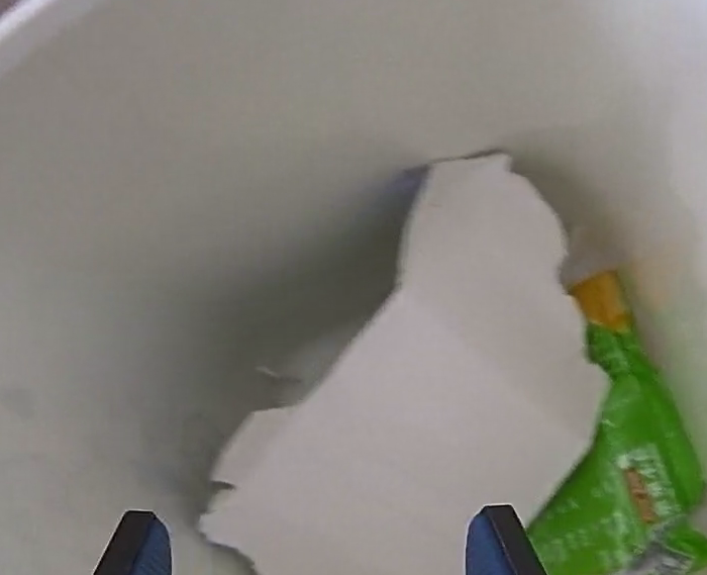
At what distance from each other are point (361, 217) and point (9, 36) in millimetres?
110

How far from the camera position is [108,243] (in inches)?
6.60

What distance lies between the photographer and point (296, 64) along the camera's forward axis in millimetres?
133

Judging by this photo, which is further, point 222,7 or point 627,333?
point 627,333

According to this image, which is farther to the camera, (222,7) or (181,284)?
(181,284)

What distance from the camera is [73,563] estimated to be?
0.187 metres

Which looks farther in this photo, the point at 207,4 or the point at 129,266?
the point at 129,266

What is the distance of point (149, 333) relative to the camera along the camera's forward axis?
8.48 inches

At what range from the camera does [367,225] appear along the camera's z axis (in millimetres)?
197

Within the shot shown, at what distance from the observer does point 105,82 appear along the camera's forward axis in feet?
0.398

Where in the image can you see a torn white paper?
[420,410]

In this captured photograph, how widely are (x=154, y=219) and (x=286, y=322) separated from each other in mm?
81

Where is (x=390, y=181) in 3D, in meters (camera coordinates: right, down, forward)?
(0.010, -0.028, 0.180)

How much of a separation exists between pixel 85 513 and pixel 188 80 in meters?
0.146

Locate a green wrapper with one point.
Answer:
[633,452]

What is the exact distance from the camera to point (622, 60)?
0.124 m

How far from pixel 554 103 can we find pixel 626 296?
0.076 meters

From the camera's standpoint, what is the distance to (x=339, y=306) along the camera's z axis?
232mm

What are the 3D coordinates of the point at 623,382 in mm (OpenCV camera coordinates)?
(84, 29, 199)
